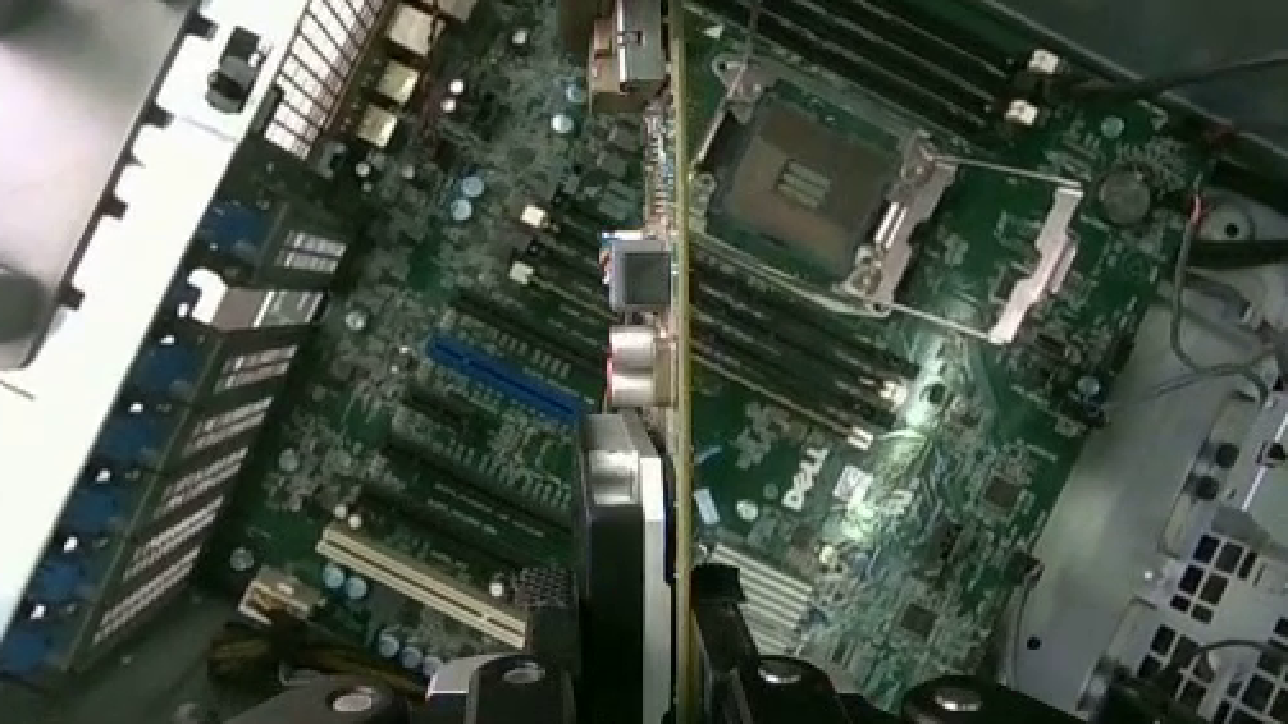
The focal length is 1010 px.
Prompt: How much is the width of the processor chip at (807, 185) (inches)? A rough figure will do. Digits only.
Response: 2

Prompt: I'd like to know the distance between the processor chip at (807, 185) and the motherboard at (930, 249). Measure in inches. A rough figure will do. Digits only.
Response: 2

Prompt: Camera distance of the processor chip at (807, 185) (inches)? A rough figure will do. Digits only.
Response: 15

